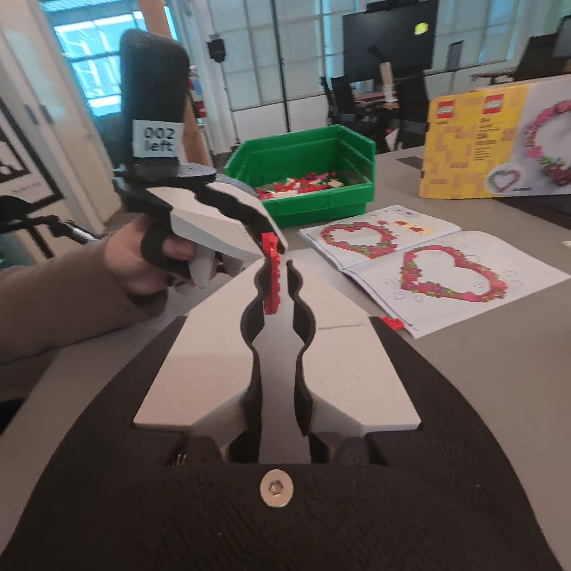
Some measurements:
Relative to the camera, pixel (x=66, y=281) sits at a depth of 27 centimeters.
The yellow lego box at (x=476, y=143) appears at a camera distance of 41 centimeters.
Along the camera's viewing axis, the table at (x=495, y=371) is 20 centimeters out.
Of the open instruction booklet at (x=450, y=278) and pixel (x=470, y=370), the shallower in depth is pixel (x=470, y=370).
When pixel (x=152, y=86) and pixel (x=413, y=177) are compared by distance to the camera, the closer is pixel (x=152, y=86).
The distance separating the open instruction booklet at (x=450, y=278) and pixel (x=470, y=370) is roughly 11 centimeters.
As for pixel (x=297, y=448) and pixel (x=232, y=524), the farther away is pixel (x=297, y=448).
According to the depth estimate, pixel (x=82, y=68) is 397 centimeters from the camera.
